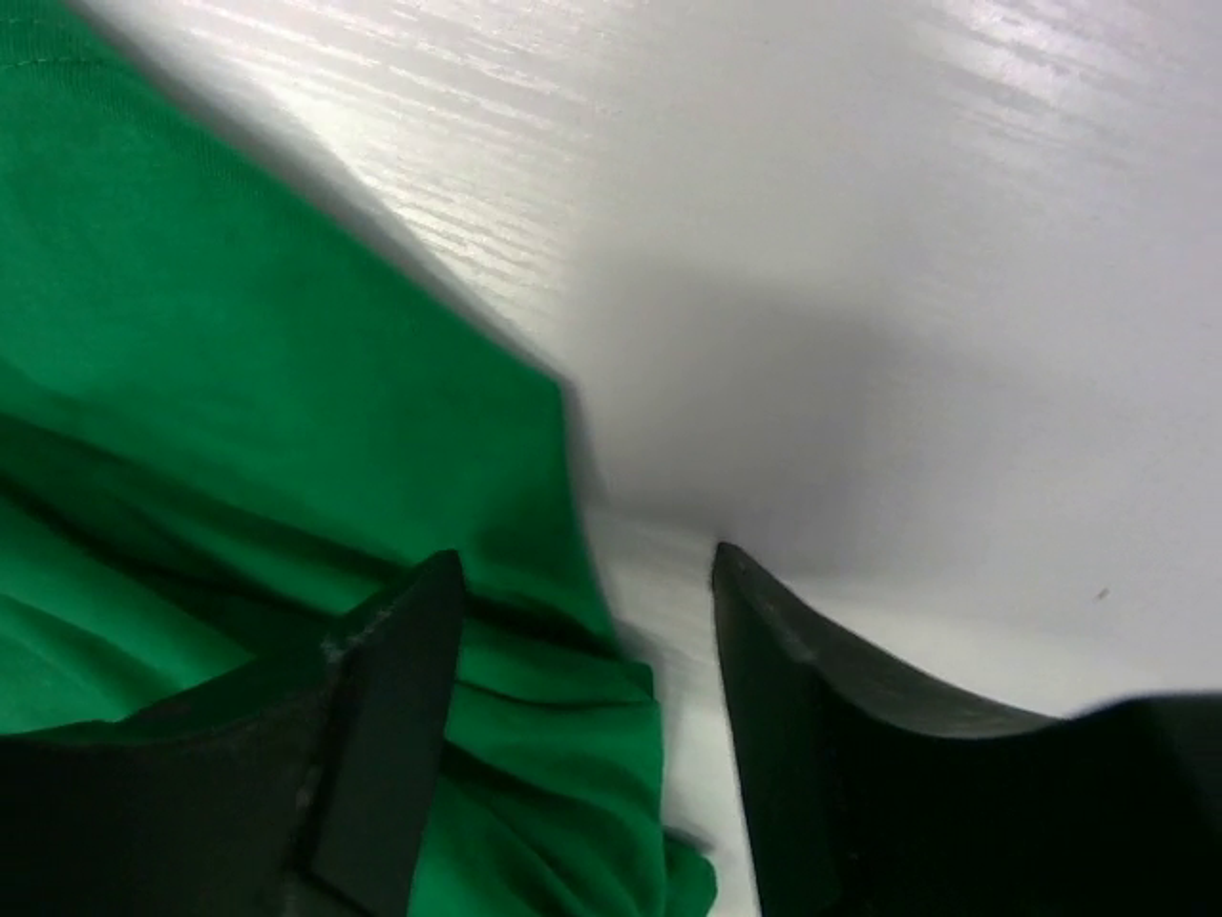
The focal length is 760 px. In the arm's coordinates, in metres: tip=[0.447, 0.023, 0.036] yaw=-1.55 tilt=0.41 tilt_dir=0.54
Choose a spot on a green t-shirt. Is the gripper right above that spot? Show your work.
Green t-shirt: at (230, 383)
Going straight down, the gripper lands at: (589, 559)
Gap right in the picture ≈ -0.066 m
Gap up in the picture ≈ 0.035 m
Picture right, in the arm's axes = (cos(yaw), sin(yaw)) = (cos(-1.55), sin(-1.55)) = (0.021, -1.000)
Picture up, in the arm's axes = (-sin(yaw), cos(yaw)) = (1.000, 0.021)
Move = gap right × picture right + gap up × picture up = -0.066 × (0.021, -1.000) + 0.035 × (1.000, 0.021) = (0.034, 0.067) m
Goal = tip + move = (0.447, 0.023) + (0.034, 0.067) = (0.481, 0.090) m
Distance to move = √(0.034² + 0.067²) = 0.075 m
Lined up (within 0.02 m)? 0.075 ≥ 0.02, so no
